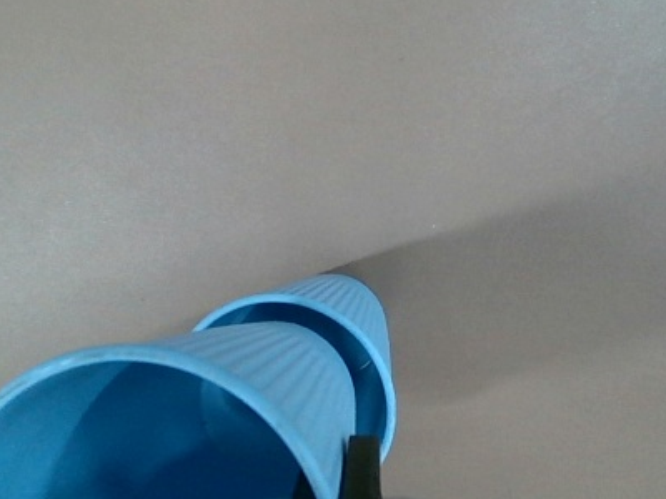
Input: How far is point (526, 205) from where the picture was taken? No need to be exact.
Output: 30 cm
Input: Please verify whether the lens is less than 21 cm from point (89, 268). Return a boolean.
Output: false
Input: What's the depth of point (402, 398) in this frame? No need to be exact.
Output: 33 cm
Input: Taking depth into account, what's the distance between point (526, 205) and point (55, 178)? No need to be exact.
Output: 24 cm
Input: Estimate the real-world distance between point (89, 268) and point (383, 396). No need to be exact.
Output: 17 cm
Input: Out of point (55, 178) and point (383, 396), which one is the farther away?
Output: point (55, 178)
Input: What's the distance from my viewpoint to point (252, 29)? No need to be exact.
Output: 31 cm
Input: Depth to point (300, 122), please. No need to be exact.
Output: 32 cm
